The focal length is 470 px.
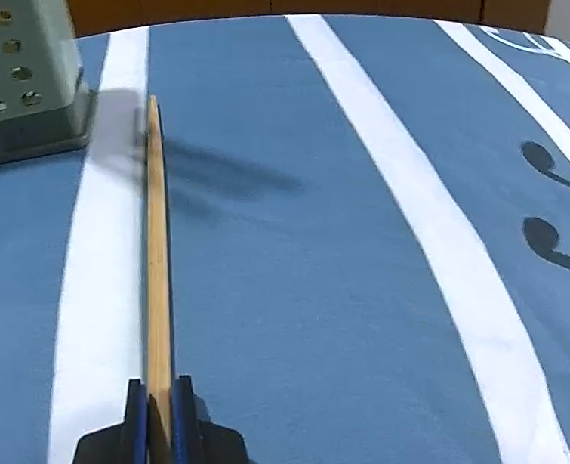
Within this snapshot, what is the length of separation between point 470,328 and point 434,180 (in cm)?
7.6

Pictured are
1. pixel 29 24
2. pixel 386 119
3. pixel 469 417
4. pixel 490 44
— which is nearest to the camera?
pixel 469 417

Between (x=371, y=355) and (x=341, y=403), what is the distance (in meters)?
0.02

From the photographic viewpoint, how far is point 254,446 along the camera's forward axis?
4.58 inches

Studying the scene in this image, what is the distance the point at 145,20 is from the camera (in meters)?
1.21

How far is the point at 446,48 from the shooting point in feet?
1.04

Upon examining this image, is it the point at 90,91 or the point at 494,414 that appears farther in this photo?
the point at 90,91

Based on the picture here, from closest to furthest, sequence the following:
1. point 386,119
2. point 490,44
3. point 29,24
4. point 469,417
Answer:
point 469,417
point 29,24
point 386,119
point 490,44

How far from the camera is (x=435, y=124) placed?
0.775 feet

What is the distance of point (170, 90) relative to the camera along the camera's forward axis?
0.808ft

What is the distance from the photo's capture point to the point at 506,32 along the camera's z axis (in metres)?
0.37

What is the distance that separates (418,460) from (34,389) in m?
0.12

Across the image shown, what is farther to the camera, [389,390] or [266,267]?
[266,267]

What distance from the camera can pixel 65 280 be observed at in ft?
0.49

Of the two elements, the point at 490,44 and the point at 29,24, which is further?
the point at 490,44

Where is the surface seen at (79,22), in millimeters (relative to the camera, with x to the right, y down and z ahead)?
(-548, -625, 1150)

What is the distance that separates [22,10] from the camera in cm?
15.2

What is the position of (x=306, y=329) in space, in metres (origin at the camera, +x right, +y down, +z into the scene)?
(0.007, 0.030, 0.145)

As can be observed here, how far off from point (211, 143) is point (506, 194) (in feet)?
0.46

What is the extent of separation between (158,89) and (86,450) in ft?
0.70

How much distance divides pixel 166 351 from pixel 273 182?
88 millimetres

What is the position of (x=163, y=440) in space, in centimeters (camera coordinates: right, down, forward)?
(-2.9, 5.3, 10.7)

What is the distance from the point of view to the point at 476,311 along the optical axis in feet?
0.50
